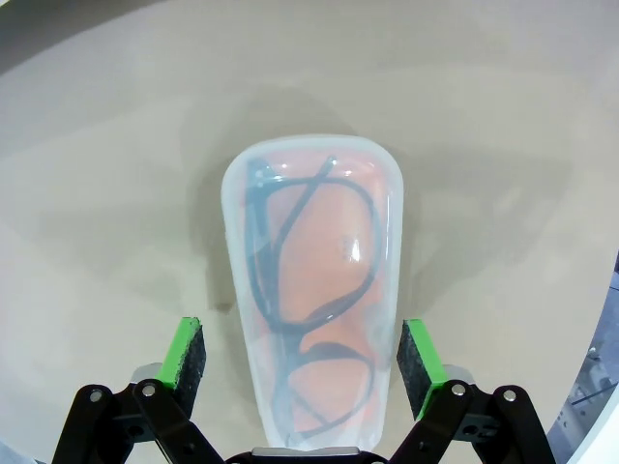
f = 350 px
Query: which of the spot at <136, 238> and the spot at <129, 426> does the camera see from farther away
Result: The spot at <136, 238>, it's more distant.
Query: What's the distance to the spot at <571, 327> from the camera position? Round it.
Result: That's 17 cm.
Query: please estimate depth for the spot at <290, 248>
Round it.
Result: 13 cm, roughly.
Query: what is distance between the spot at <129, 426> and the spot at <571, 327>
Round it.
Result: Straight line: 23 cm.
